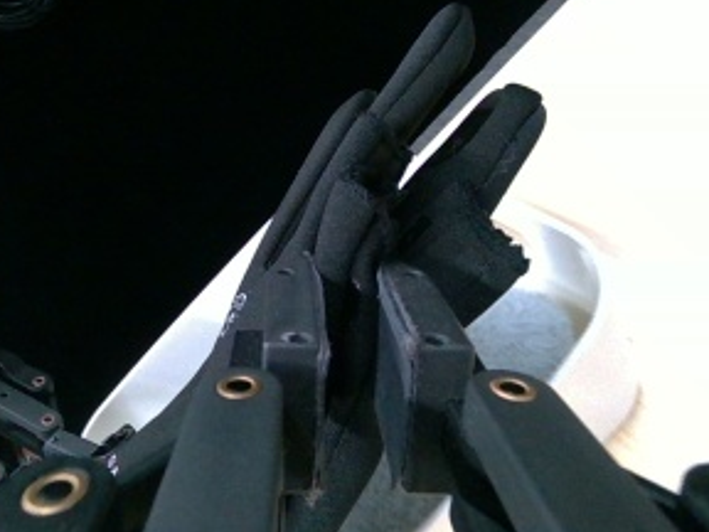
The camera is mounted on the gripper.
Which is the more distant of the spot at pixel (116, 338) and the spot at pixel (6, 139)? spot at pixel (116, 338)
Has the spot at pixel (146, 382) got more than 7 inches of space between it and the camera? Yes.
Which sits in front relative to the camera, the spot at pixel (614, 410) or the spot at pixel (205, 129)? spot at pixel (614, 410)
